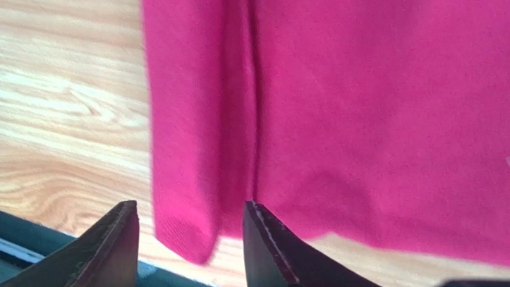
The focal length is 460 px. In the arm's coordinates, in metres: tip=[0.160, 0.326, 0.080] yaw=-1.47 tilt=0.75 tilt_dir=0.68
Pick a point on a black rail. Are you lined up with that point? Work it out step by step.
Black rail: pixel (9, 239)
Where the gripper would land if lowered straight down: (254, 167)
Offset right in the picture: about -0.181 m
Offset up in the picture: about -0.076 m
Picture right, in the arm's axes = (cos(yaw), sin(yaw)) = (cos(-1.47), sin(-1.47)) = (0.101, -0.995)
Picture up, in the arm's axes = (-sin(yaw), cos(yaw)) = (0.995, 0.101)
Move = offset right * picture right + offset up * picture up = -0.181 * (0.101, -0.995) + (-0.076) * (0.995, 0.101) = (-0.094, 0.172) m
New position = tip + move = (0.160, 0.326) + (-0.094, 0.172) = (0.066, 0.498) m
Length of the move = sqrt((-0.094)^2 + 0.172^2) = 0.196 m
Lined up (within 0.02 m)? 0.196 >= 0.02, so no
